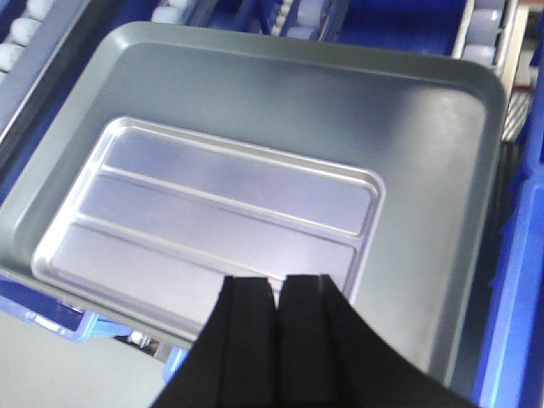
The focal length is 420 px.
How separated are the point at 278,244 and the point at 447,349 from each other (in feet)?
0.39

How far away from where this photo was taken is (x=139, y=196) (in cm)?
32.8

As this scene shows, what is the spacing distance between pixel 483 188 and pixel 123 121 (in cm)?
28.4

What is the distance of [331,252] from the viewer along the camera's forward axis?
27.2cm

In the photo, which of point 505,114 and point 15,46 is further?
point 15,46

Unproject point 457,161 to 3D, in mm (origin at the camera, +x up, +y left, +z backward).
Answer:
(19, -125, -279)

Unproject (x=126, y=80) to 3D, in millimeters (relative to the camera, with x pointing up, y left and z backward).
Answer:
(101, 131, -381)

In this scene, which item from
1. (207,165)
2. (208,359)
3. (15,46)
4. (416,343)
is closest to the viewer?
(208,359)

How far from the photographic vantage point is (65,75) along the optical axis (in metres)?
0.40

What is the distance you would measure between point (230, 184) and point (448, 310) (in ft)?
0.55

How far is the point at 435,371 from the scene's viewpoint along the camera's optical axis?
23.0 centimetres

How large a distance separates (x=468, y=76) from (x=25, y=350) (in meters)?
1.15

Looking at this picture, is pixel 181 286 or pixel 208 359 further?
pixel 181 286

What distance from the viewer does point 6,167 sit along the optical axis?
0.36 metres

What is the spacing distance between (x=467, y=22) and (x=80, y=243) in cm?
37.3

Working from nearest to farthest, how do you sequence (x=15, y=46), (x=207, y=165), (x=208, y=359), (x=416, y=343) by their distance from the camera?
(x=208, y=359) < (x=416, y=343) < (x=207, y=165) < (x=15, y=46)

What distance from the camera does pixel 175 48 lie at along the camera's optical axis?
0.38 meters

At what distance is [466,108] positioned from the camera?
29.5 cm

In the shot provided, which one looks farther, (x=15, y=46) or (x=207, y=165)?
(x=15, y=46)

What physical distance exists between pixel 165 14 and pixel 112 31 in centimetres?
8.2

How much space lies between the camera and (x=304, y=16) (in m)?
0.47

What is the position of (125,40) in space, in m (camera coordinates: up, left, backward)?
(0.141, 0.135, -0.392)

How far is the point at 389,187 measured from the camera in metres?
0.28
